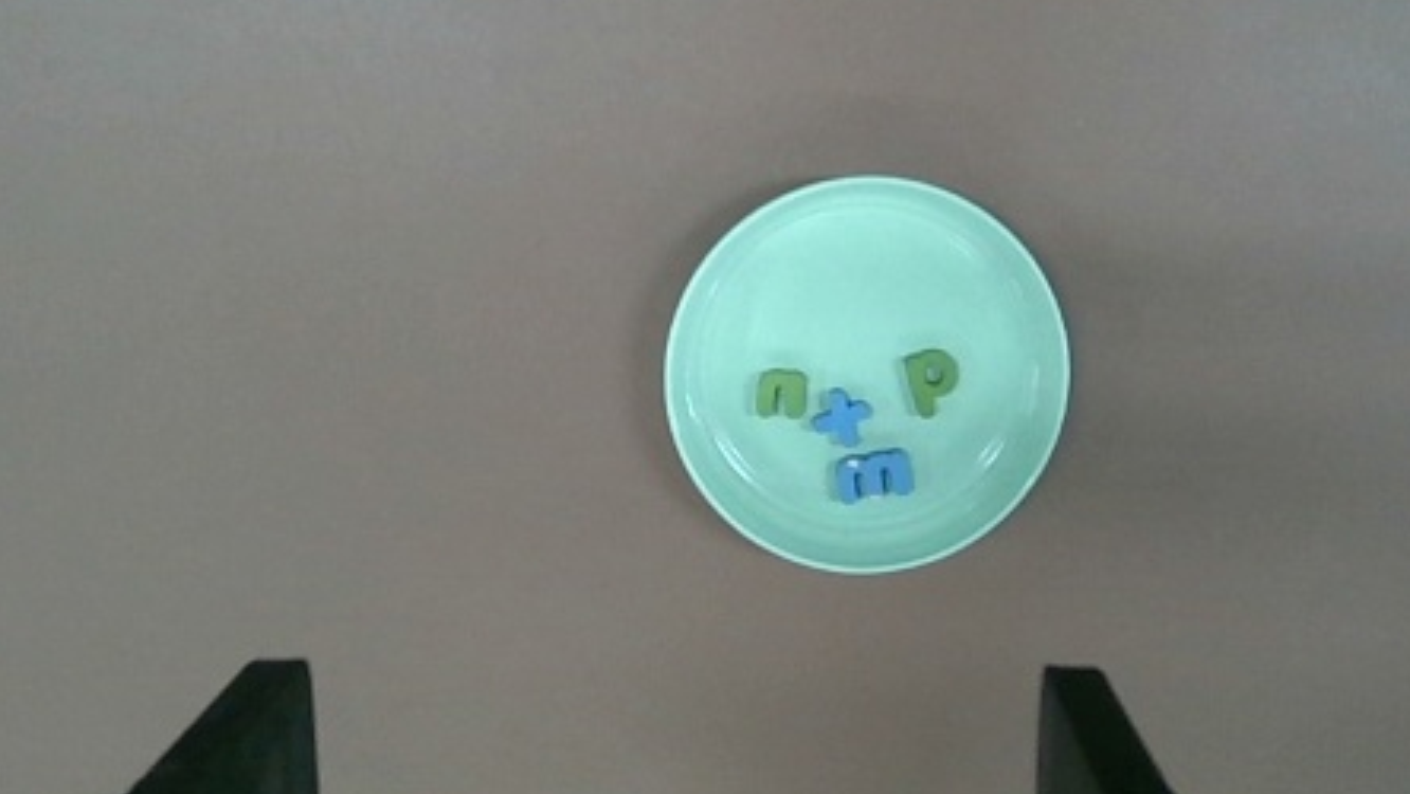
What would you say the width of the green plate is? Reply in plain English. The estimated width of the green plate is 20 cm.
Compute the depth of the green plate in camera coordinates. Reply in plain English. Relative to the camera, the green plate sits at a depth of 63 cm.
